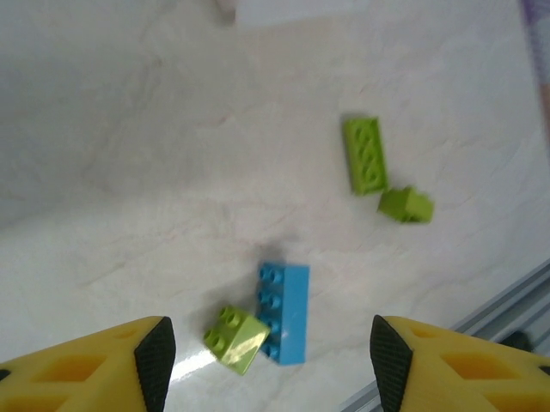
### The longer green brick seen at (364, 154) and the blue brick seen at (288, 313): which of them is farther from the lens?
The longer green brick

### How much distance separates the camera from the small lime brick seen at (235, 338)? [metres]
0.198 metres

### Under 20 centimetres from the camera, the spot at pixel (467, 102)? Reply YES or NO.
NO

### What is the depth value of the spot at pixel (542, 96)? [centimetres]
44.7 centimetres

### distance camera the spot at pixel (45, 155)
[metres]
0.186 metres

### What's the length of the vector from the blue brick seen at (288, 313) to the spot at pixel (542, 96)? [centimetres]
47.4 centimetres

